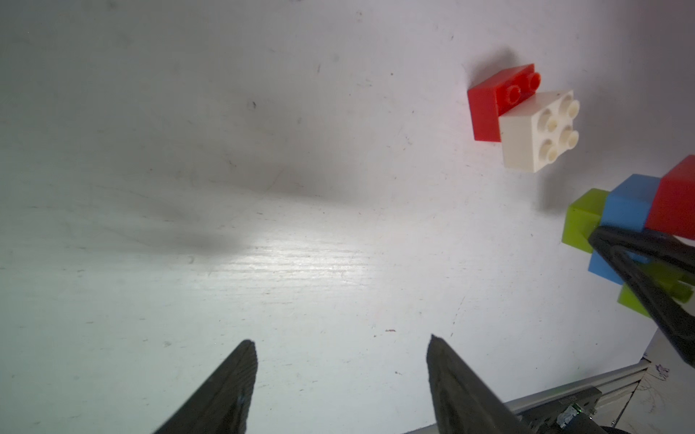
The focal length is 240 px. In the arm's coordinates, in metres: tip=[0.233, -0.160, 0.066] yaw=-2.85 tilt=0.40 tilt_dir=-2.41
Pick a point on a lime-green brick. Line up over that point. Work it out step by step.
Lime-green brick: pixel (582, 219)
Going straight down, the gripper lands at: (308, 273)
Error right in the image: about 0.205 m
Error up in the image: about 0.018 m
Image right, in the arm's axes = (cos(yaw), sin(yaw)) = (cos(-2.85), sin(-2.85)) = (-0.958, -0.287)
Image up, in the arm's axes = (-sin(yaw), cos(yaw)) = (0.287, -0.958)
Move = error right * image right + error up * image up = 0.205 * (-0.958, -0.287) + 0.018 * (0.287, -0.958) = (-0.191, -0.076) m
Goal = tip + move = (0.233, -0.160) + (-0.191, -0.076) = (0.042, -0.236) m
Length of the move = sqrt((-0.191)^2 + (-0.076)^2) = 0.206 m
Lined up already (within 0.02 m)? 0.206 >= 0.02, so no
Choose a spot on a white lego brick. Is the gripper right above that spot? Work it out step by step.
White lego brick: pixel (539, 134)
Going straight down, the gripper lands at: (308, 273)
Error right in the image: about 0.122 m
Error up in the image: about 0.075 m
Image right, in the arm's axes = (cos(yaw), sin(yaw)) = (cos(-2.85), sin(-2.85)) = (-0.958, -0.287)
Image up, in the arm's axes = (-sin(yaw), cos(yaw)) = (0.287, -0.958)
Move = error right * image right + error up * image up = 0.122 * (-0.958, -0.287) + 0.075 * (0.287, -0.958) = (-0.095, -0.107) m
Goal = tip + move = (0.233, -0.160) + (-0.095, -0.107) = (0.138, -0.267) m
Length of the move = sqrt((-0.095)^2 + (-0.107)^2) = 0.143 m
Lined up (within 0.02 m)? 0.143 >= 0.02, so no
